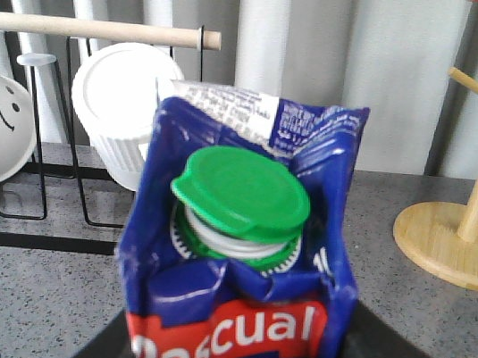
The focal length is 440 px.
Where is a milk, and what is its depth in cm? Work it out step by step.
Location: (232, 295)
Edge pixels: (117, 252), (350, 266)
Size in the image = √((350 − 117)² + (266 − 252)²) = 233 px
True size ≈ 4.3 cm
Distance = focal length × true size ÷ size in the image = 440 × 4.3 ÷ 233 = 8.1 cm
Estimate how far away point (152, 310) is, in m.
0.075
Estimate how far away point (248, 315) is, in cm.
8.3
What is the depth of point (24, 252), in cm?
36.9
